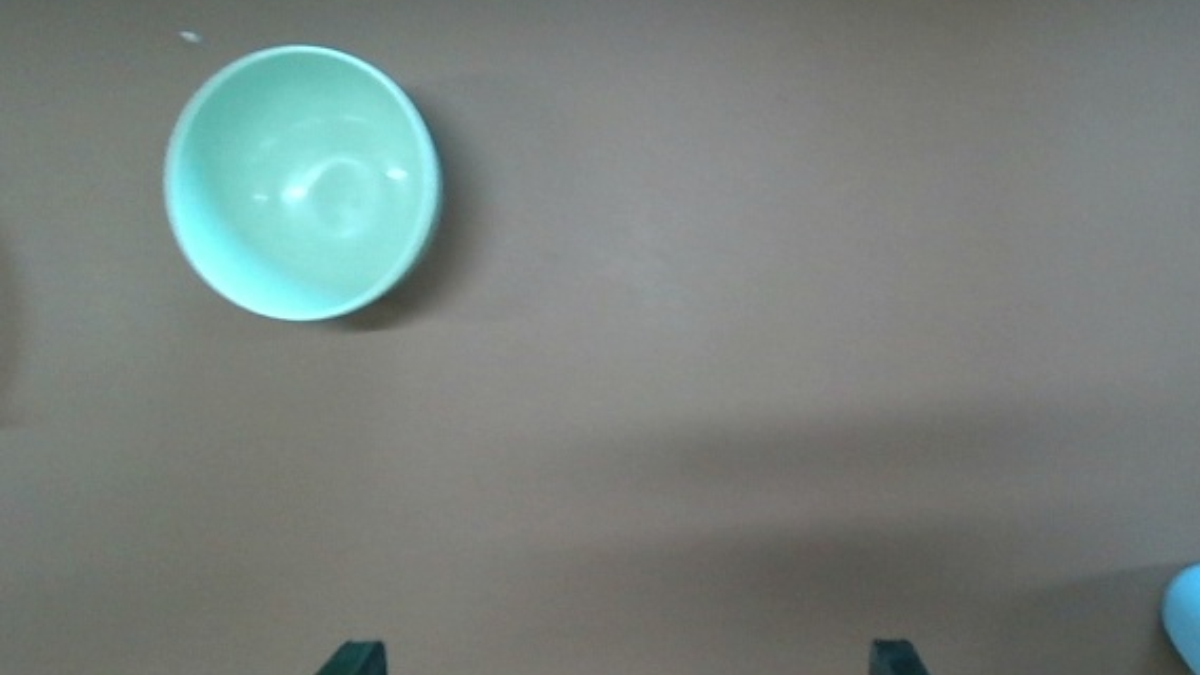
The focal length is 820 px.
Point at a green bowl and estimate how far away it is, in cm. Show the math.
Pixel: (302, 169)
Edges: (302, 47), (302, 319)
Size in the image = 319 - 47 = 272 px
Actual size ≈ 13.5 cm
Distance = focal length * actual size / size in the image = 820 * 13.5 / 272 = 40.7 cm
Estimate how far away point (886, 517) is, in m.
0.444
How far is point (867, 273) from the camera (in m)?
0.440
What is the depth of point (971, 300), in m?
0.437
